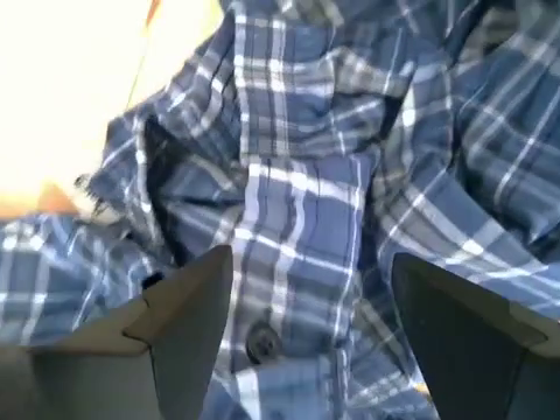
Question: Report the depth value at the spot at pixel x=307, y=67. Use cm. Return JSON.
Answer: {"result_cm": 17.2}

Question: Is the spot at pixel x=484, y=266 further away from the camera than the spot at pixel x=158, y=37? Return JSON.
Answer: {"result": false}

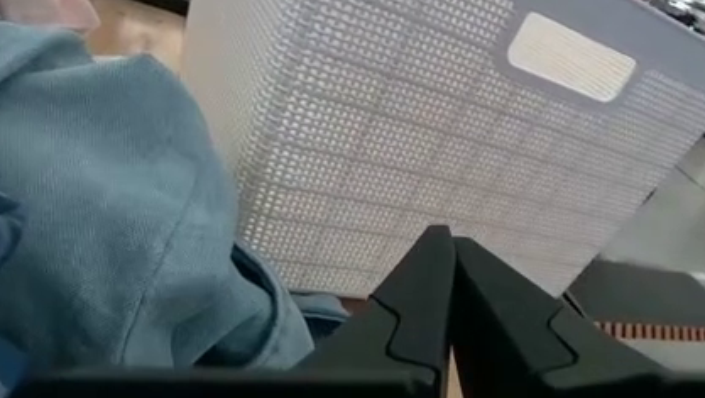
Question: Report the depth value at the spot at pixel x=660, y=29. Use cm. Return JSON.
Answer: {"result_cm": 26.7}

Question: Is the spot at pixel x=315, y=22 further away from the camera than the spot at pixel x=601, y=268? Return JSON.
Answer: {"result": false}

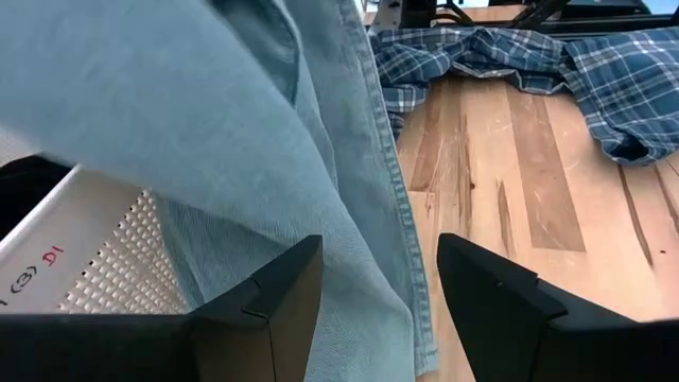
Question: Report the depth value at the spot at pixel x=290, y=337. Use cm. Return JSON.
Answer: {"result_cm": 7.2}

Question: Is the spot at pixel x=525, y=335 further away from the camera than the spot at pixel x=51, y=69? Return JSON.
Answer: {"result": false}

